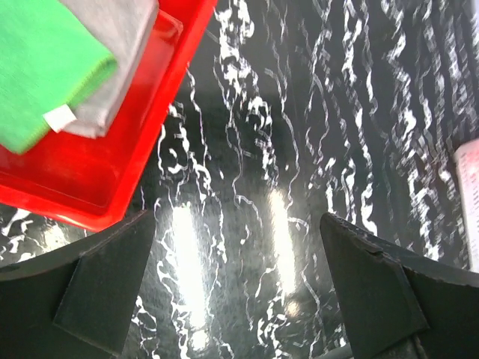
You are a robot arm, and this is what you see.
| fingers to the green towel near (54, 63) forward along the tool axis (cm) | 18.6 |
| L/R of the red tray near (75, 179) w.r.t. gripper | left |
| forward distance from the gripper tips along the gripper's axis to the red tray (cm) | 12.6 |
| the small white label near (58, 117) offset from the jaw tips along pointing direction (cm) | 14.9 |
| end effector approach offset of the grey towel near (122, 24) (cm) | 26.4 |
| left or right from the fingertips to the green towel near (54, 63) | left |
